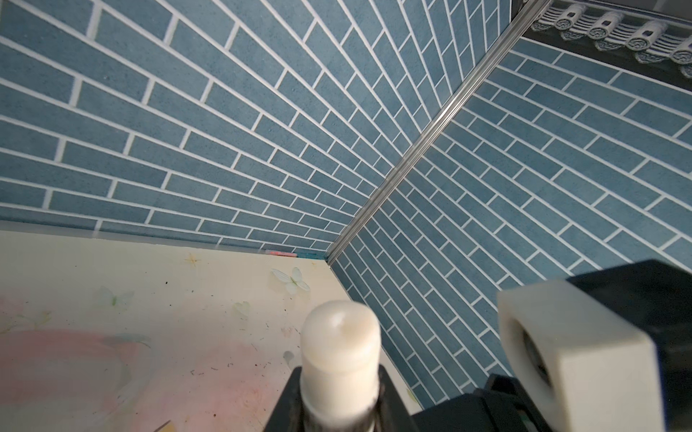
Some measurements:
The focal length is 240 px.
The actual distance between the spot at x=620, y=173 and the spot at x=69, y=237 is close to 40.8 inches.
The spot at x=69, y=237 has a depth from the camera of 15.1 inches.
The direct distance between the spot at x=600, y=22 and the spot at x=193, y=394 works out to 41.9 inches.
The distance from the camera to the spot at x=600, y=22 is 22.1 inches.
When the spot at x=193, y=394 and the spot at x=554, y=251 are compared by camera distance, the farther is the spot at x=554, y=251.
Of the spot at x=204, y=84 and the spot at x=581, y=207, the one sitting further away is the spot at x=581, y=207.
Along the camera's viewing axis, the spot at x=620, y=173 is 20.1 inches out.
